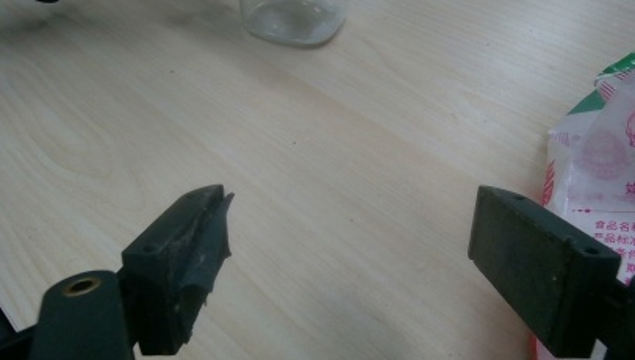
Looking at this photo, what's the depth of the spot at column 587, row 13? 12.0 inches
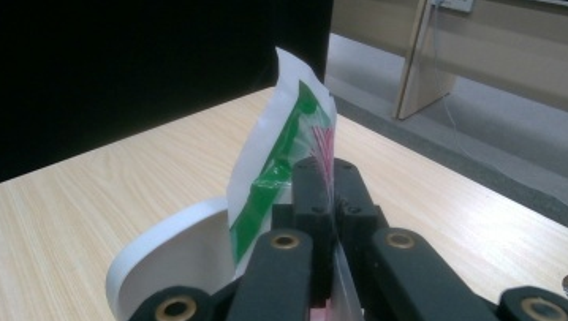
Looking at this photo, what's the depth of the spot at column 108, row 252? 13.8 inches
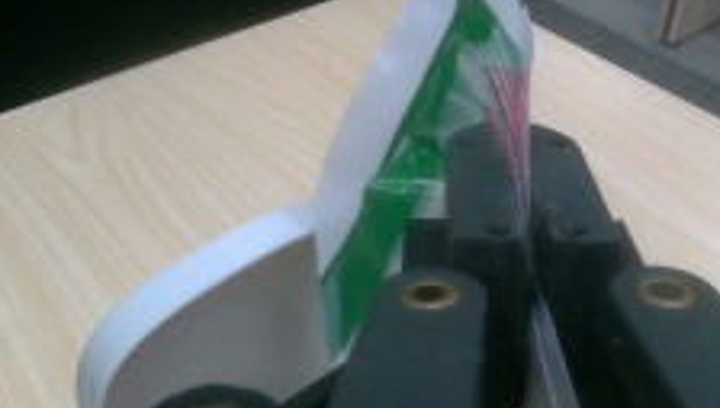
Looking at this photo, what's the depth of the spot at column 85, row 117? 19.2 inches
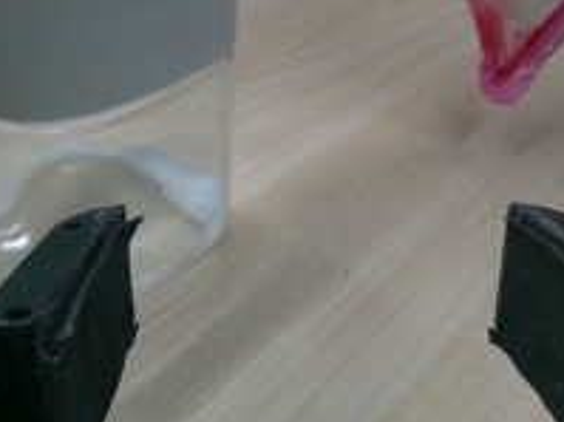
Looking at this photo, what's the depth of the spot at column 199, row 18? 5.2 inches
